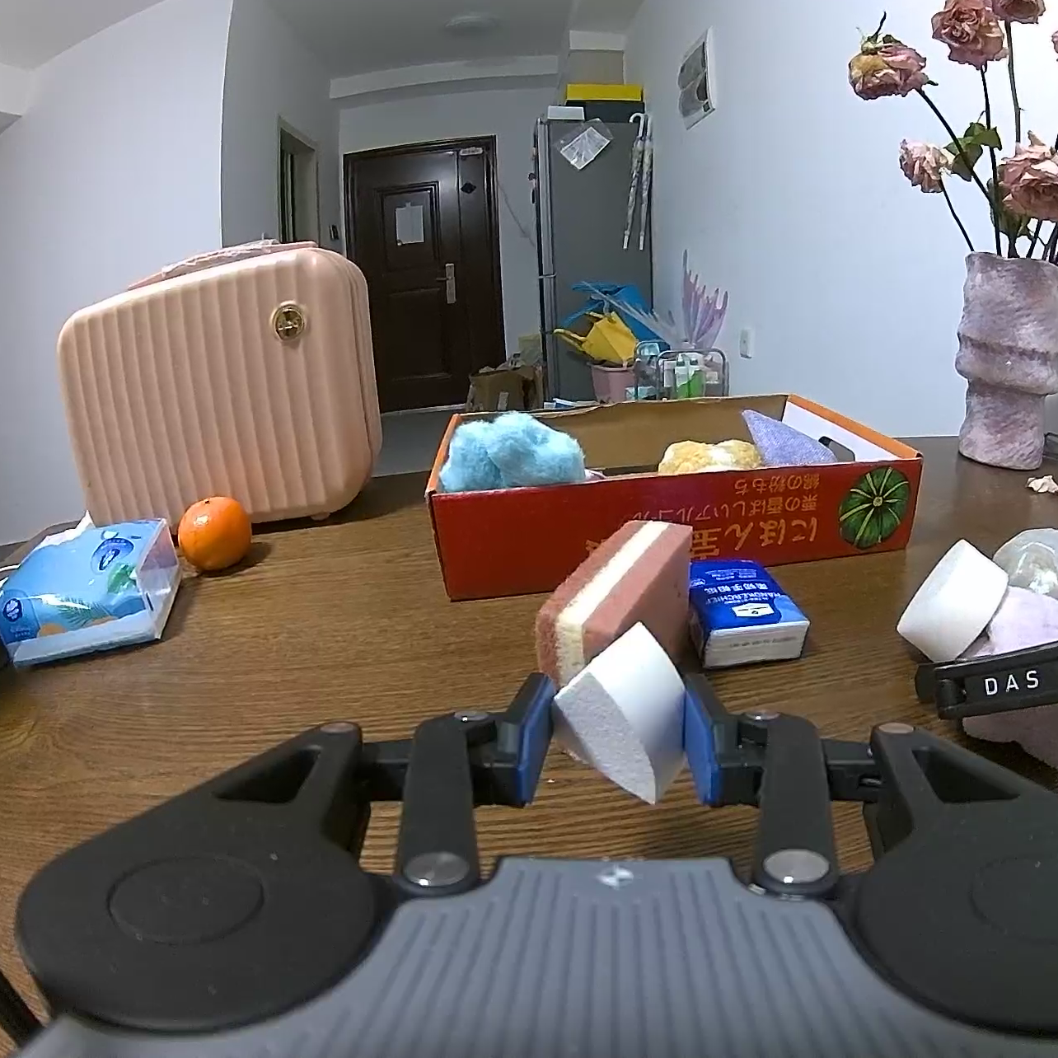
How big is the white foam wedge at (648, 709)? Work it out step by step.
Actual size ≈ 2.9 cm
Opposite edges: (589, 764), (681, 679)
Size in pixels = √((681 - 589)² + (764 - 679)²) = 125 px
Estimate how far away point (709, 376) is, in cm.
202.3
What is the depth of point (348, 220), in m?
3.898
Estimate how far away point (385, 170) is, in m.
3.802
